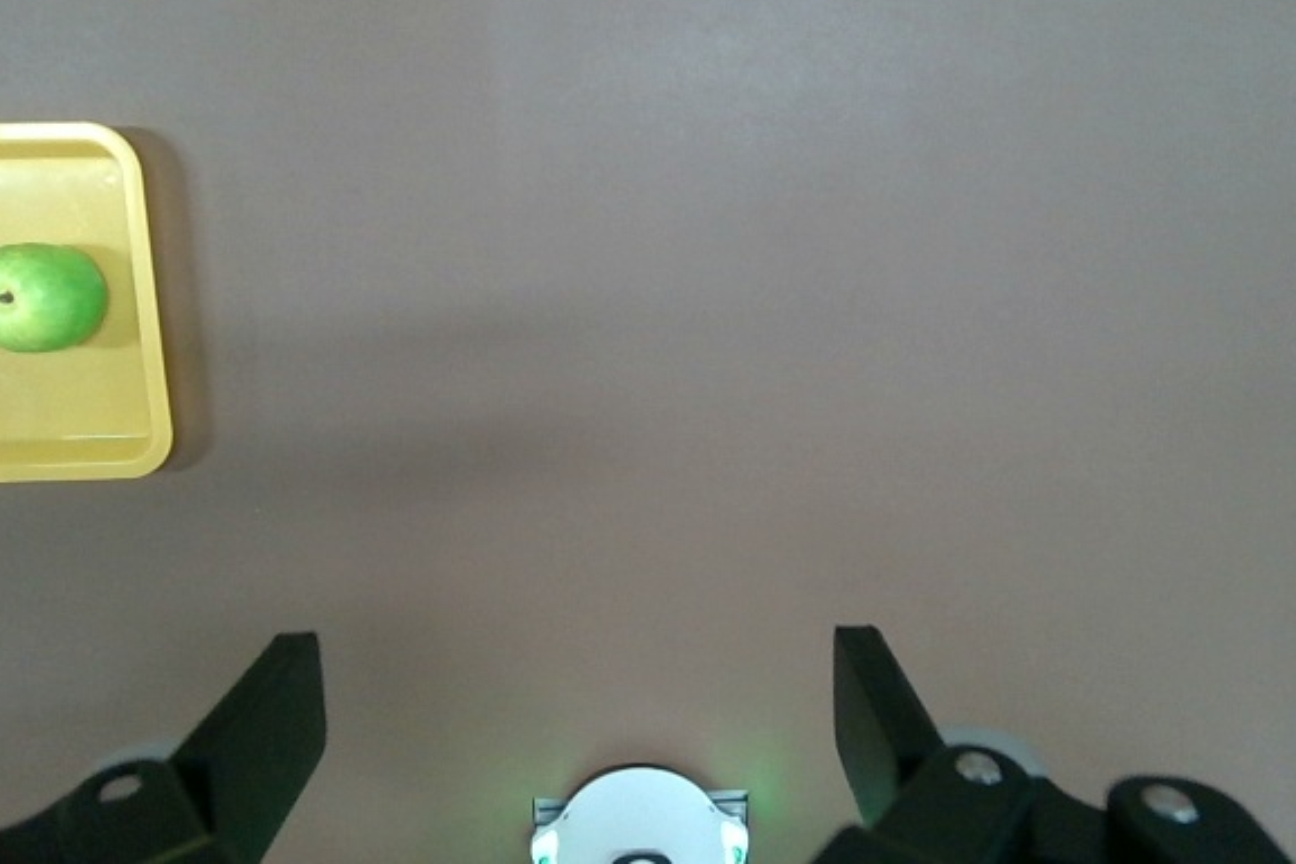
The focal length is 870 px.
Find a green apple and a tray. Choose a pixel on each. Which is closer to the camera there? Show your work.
Green apple: pixel (34, 297), depth ≈ 58.4 cm
Tray: pixel (79, 414), depth ≈ 67.0 cm
Comparison: 58.4 < 67.0
Closer: green apple
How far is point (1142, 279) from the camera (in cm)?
67.7
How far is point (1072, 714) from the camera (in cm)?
74.7
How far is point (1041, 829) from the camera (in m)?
0.10
